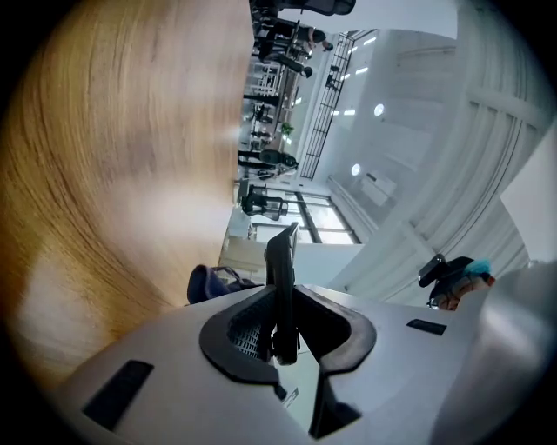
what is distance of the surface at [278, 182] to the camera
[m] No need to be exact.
6.1
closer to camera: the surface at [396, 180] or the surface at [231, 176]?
surface at [231, 176]
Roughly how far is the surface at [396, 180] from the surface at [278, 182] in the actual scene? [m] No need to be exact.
4.9
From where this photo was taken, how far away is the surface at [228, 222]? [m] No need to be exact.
0.7
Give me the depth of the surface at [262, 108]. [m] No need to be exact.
3.9
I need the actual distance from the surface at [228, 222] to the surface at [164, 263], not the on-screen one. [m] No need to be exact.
0.6
